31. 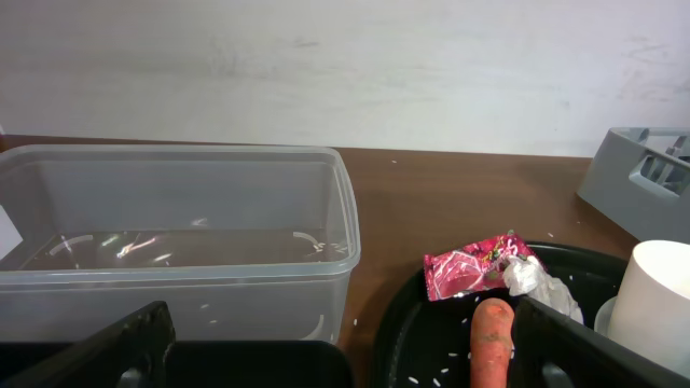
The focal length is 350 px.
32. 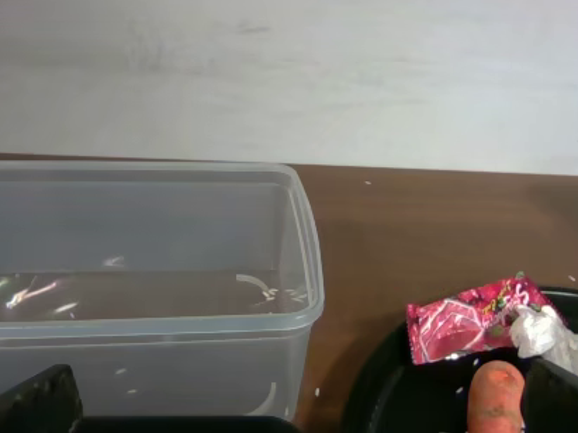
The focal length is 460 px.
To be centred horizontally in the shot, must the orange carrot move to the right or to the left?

left

